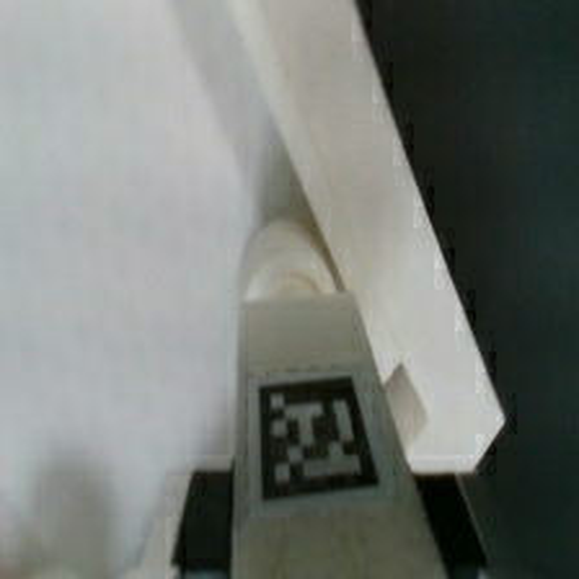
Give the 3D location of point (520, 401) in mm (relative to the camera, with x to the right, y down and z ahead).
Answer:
(94, 27, 171)

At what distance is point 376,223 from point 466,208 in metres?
0.052

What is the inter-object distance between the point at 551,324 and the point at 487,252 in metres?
0.036

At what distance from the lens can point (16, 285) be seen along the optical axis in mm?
138

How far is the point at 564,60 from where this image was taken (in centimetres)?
15.0

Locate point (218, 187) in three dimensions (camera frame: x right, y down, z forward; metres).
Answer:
(-0.026, -0.019, 0.141)

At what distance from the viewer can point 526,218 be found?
0.158 metres

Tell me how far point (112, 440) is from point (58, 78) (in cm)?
7.3

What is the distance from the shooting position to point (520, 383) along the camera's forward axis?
169 millimetres

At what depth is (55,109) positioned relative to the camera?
0.131 meters

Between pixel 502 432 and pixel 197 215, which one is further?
pixel 502 432

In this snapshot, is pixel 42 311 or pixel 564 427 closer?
pixel 42 311

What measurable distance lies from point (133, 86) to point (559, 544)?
8.17 inches

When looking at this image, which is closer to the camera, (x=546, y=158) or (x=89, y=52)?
(x=89, y=52)

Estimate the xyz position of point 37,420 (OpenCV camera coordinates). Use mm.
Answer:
(-92, 27, 146)

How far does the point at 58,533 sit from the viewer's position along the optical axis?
0.506ft

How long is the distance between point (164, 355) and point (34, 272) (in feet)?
0.146

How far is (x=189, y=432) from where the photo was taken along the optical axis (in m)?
0.155

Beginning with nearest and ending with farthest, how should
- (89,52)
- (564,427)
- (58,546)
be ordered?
(89,52)
(58,546)
(564,427)

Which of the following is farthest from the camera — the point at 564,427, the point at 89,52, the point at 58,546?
the point at 564,427

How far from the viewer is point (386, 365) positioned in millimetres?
130

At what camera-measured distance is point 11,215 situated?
134mm
